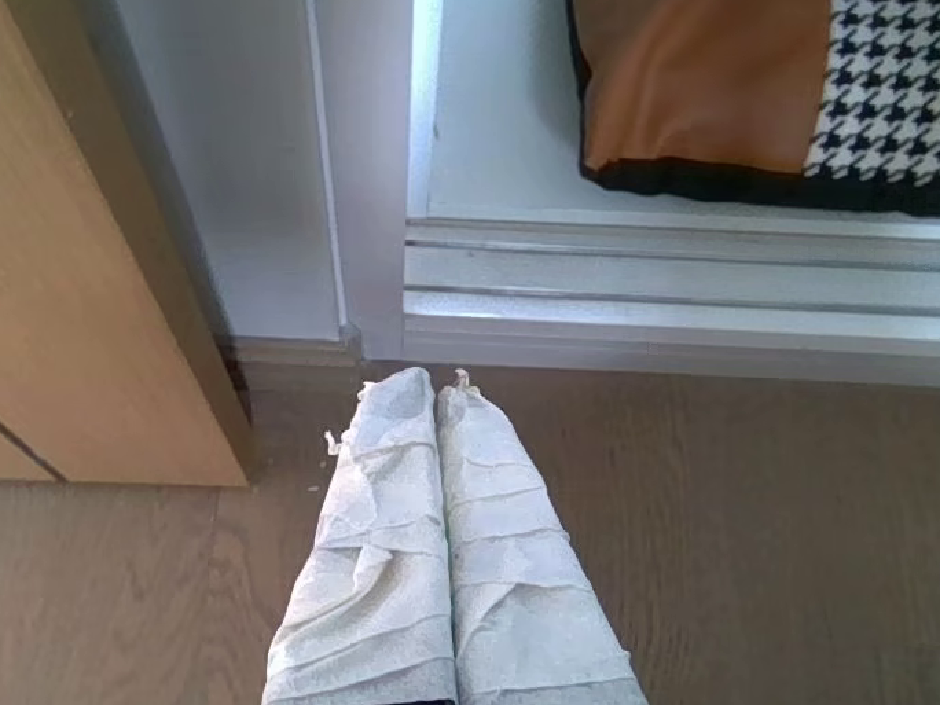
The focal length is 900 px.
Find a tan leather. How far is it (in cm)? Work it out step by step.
Position in the image: (697, 8)
Edges: (584, 55), (826, 55)
Apparent span = 826 - 584 = 242 px
True span ~ 17.2 cm
Depth = focal length * true span / apparent span = 900 * 17.2 / 242 = 64.0 cm
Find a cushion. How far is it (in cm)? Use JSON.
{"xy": [843, 73], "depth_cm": 65.0}
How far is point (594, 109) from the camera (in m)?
0.657
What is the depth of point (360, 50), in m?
0.440
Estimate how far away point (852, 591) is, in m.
0.724
